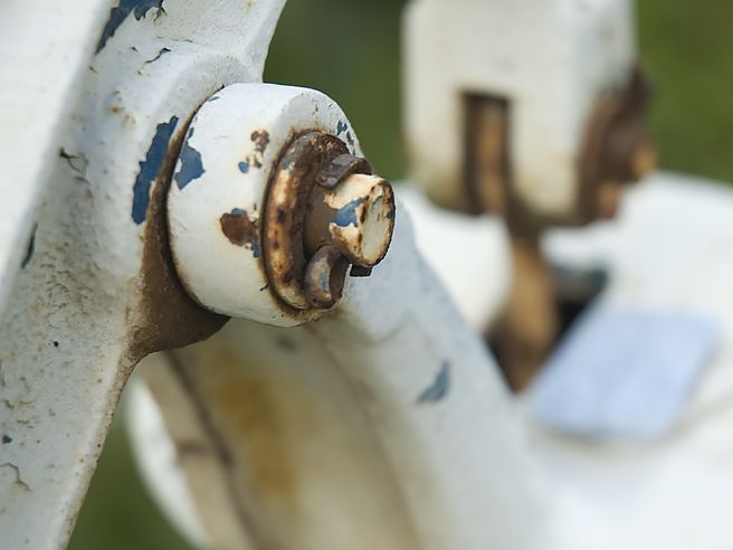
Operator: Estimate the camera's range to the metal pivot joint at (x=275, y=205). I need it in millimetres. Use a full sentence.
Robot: The z-distance from the camera to the metal pivot joint at (x=275, y=205) is 393 millimetres.
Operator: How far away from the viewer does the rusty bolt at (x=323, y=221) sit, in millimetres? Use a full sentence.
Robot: The distance from the camera to the rusty bolt at (x=323, y=221) is 400 millimetres.
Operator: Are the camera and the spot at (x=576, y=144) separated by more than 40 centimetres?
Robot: yep
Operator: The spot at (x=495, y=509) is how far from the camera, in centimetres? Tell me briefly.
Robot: The depth of the spot at (x=495, y=509) is 55 centimetres.
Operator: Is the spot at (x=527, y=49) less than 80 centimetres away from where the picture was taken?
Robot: yep
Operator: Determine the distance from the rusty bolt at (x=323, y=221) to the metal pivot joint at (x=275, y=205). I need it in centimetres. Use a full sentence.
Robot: The metal pivot joint at (x=275, y=205) lies at a distance from the rusty bolt at (x=323, y=221) of about 1 centimetre.
